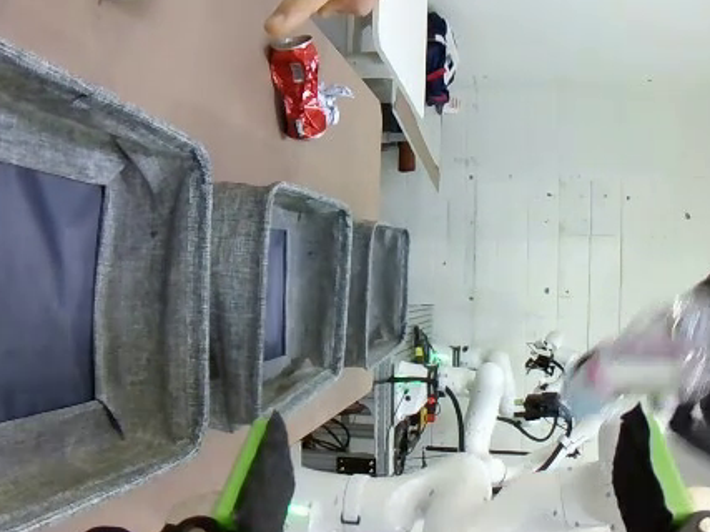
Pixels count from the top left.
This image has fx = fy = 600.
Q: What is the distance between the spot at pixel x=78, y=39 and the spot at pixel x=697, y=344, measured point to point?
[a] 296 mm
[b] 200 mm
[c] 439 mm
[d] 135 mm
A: [c] 439 mm
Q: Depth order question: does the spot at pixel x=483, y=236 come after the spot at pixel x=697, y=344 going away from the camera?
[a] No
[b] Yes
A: [b] Yes
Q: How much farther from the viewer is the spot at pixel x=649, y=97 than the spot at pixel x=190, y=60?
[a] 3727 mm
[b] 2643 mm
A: [b] 2643 mm
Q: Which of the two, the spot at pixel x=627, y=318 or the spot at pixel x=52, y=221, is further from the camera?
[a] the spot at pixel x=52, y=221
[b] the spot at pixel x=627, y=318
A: [b] the spot at pixel x=627, y=318
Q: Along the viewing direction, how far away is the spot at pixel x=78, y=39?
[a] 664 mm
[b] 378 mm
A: [b] 378 mm
